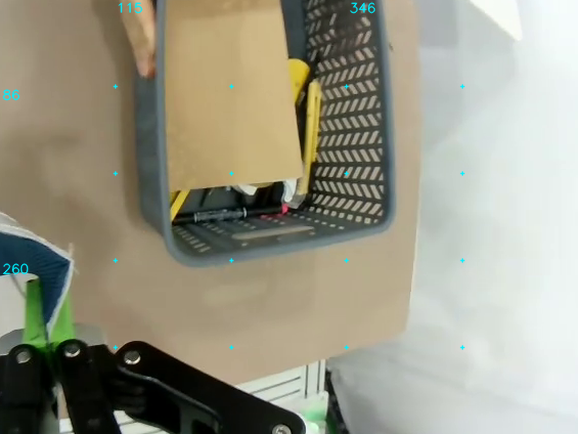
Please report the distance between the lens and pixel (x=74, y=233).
35.8 cm
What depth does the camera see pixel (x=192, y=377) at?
9.0 cm
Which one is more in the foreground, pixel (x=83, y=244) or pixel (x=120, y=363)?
pixel (x=120, y=363)
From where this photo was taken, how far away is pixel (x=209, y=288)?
38.7 cm
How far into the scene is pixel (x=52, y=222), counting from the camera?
35.3 cm
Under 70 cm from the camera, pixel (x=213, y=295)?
yes
